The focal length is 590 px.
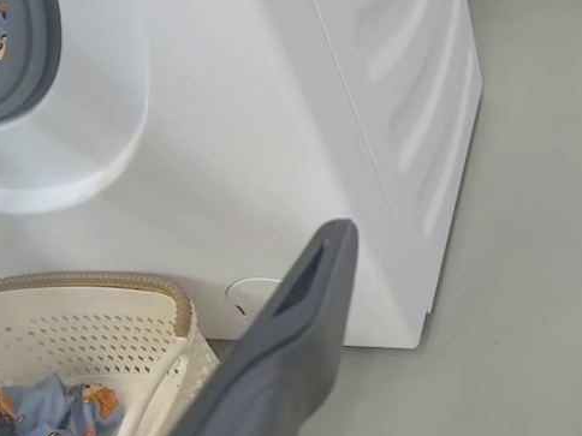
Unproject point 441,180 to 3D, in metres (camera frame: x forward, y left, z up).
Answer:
(0.550, -0.142, 0.034)

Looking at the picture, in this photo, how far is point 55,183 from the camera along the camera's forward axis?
1.634 ft

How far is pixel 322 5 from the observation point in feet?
1.084

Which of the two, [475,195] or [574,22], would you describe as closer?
[475,195]

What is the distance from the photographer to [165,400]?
448 millimetres

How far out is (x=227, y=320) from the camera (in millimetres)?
566

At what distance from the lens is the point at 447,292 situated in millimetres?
549

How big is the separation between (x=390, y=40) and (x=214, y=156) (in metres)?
0.150

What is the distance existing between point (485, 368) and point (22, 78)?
1.304 ft

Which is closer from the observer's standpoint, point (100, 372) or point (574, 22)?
point (100, 372)

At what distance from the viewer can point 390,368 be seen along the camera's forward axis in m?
0.530

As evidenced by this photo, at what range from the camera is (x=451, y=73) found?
1.860 feet

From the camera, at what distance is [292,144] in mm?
353

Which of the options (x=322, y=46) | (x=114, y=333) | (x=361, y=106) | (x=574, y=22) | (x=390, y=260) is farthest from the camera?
(x=574, y=22)

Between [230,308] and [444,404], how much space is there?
19.8 cm

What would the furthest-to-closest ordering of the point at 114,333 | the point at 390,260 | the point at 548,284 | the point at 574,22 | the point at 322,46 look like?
the point at 574,22 > the point at 114,333 > the point at 548,284 > the point at 390,260 > the point at 322,46

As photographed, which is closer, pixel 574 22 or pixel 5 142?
pixel 5 142

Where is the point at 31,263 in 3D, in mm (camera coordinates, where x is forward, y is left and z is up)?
(599, 219, -36)

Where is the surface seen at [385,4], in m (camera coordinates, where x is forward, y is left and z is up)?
(0.407, -0.065, 0.153)

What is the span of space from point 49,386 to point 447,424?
13.74 inches

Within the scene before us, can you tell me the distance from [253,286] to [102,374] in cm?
22.1

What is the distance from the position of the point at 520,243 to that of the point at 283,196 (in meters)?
0.272

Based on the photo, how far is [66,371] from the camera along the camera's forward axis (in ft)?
2.164
